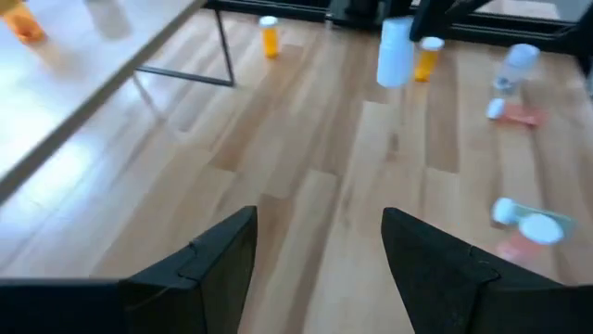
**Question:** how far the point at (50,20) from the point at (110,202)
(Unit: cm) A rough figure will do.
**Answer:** 21 centimeters

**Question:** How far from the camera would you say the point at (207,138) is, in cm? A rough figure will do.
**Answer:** 41 centimeters

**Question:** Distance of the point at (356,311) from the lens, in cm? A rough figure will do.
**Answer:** 27 centimeters

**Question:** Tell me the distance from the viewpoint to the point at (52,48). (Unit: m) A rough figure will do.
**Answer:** 0.28 meters

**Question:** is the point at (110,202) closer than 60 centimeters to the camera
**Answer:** yes

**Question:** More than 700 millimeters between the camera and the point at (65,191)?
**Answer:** no

